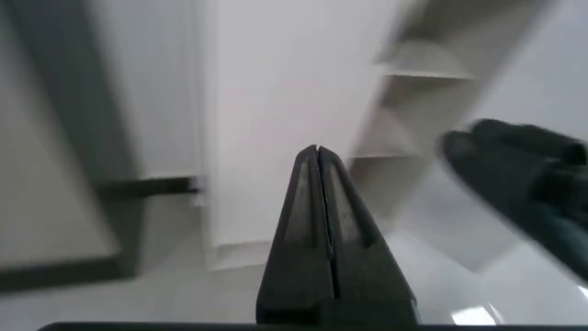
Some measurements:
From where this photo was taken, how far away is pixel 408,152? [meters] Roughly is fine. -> about 0.73 meters
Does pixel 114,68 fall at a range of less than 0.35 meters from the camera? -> no
